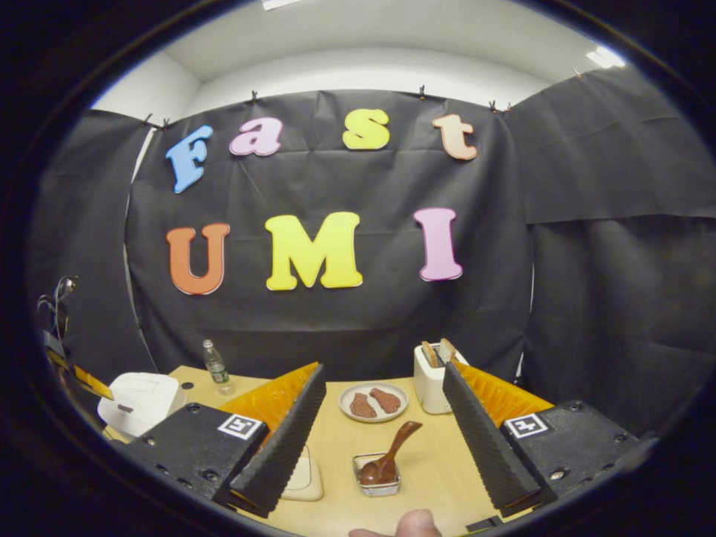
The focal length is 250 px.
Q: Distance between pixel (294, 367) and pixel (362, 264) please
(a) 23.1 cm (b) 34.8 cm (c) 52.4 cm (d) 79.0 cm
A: c
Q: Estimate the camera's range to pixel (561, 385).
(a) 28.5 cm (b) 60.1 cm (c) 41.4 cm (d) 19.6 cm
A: b
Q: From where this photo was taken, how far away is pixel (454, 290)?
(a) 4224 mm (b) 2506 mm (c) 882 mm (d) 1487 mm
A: c
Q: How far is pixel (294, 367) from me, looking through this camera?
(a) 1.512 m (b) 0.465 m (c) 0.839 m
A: c
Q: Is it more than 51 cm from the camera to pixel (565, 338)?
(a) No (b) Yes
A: b
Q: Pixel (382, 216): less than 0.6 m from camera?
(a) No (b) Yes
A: a
